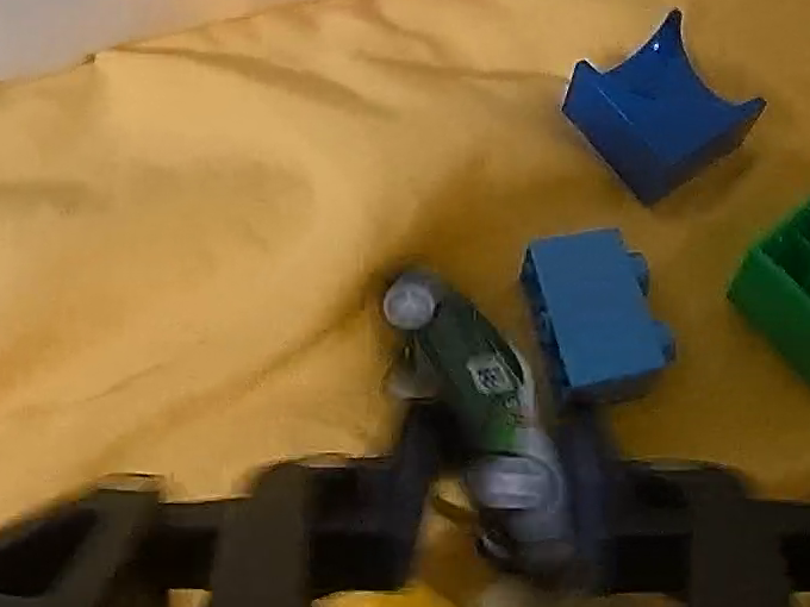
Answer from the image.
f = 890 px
Q1. Toward which side of the frame must the dark green toy car be moved to get to the dark blue arch block at (660, 123)? Say left or right.
A1. Right.

Q2. Which way does the light blue brick at (594, 319) need to move, left or right, to be horizontally centred in the photo?
A2. Left.

Q3. If you start at the light blue brick at (594, 319) and move toward the dark blue arch block at (660, 123) in the picture, do you go down or up?
A3. Up.

Q4. For grasp planning: is the width of the light blue brick at (594, 319) more than 40 millimetres? True or false?
A4. False.

